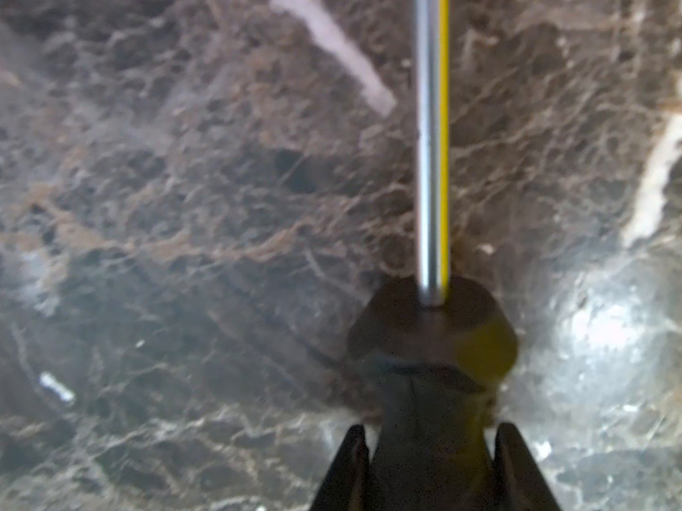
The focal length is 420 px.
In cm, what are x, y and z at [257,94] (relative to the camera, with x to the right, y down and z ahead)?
(-1.5, -2.9, 8.2)

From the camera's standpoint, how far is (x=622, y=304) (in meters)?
0.077

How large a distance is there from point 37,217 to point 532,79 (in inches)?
4.14

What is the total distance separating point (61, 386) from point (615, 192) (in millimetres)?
134

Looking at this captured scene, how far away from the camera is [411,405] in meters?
0.077

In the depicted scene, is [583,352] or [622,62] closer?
[622,62]

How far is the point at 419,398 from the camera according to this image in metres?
0.075

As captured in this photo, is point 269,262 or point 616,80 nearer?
point 616,80

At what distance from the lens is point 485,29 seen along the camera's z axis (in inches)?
2.61

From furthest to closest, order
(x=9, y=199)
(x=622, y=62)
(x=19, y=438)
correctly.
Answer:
1. (x=19, y=438)
2. (x=9, y=199)
3. (x=622, y=62)

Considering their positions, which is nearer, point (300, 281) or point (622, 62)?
point (622, 62)

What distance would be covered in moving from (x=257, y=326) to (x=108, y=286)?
0.034 meters

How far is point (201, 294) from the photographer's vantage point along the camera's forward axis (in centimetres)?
10.3

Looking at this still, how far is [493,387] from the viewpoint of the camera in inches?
2.87

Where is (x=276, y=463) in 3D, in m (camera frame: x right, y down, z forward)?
(-0.014, 0.048, 0.118)

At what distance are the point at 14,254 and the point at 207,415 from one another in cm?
5.4

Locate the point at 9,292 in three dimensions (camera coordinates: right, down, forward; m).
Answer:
(-0.072, 0.007, 0.116)

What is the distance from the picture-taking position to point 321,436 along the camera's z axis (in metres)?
0.111

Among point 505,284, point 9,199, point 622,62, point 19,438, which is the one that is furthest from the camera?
point 19,438

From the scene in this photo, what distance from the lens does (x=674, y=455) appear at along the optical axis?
3.43 inches

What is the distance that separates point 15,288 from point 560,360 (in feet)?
0.401

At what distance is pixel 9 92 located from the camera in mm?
96

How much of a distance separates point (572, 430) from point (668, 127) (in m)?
0.065
